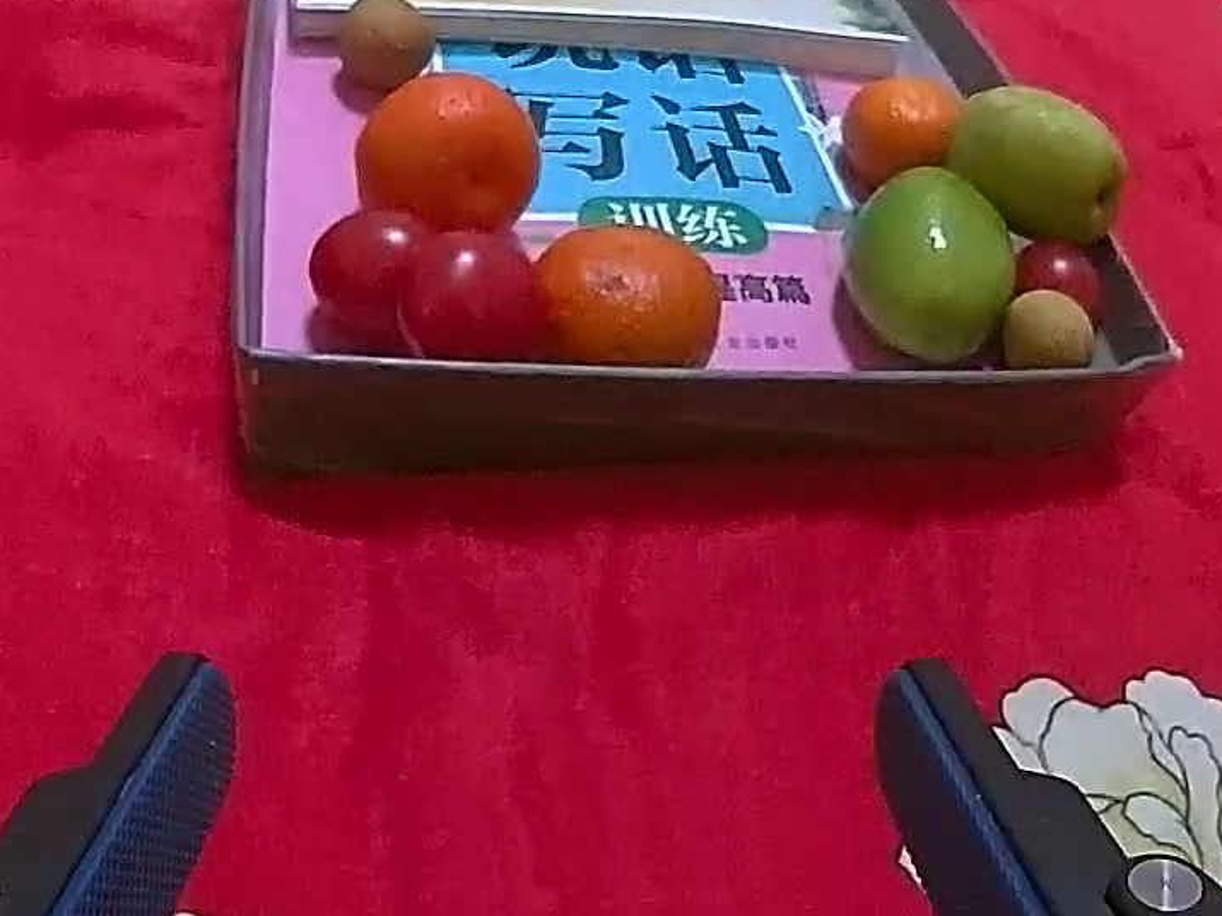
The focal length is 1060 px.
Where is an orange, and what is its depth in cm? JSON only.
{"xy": [448, 151], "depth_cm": 21.8}
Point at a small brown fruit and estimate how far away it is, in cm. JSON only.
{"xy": [381, 36], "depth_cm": 26.4}
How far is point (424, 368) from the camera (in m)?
0.185
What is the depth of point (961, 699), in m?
0.102
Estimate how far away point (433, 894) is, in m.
0.163
